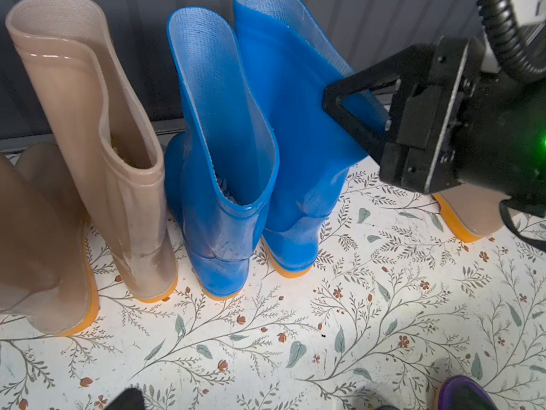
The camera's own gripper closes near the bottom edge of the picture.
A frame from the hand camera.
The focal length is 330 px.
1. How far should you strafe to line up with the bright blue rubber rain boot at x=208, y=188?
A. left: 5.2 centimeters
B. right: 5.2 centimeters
A
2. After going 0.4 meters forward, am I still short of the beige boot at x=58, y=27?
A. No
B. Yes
A
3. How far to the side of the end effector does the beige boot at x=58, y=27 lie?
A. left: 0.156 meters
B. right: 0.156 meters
A
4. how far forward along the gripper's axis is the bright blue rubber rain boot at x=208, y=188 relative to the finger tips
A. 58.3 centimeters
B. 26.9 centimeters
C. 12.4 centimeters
C
